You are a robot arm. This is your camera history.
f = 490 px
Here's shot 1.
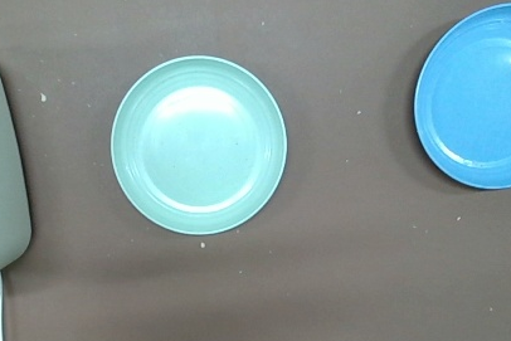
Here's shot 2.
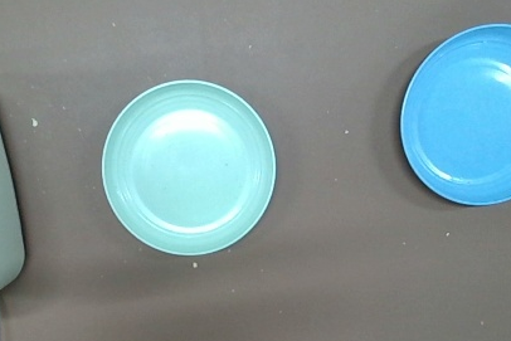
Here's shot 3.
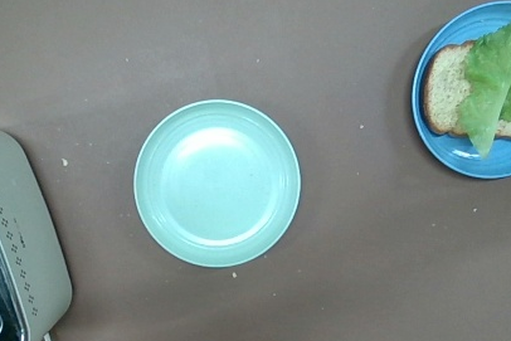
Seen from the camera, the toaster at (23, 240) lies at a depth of 0.495 metres.
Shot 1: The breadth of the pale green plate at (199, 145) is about 0.198 metres.
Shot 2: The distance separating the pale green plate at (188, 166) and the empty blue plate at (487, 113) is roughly 0.351 metres.
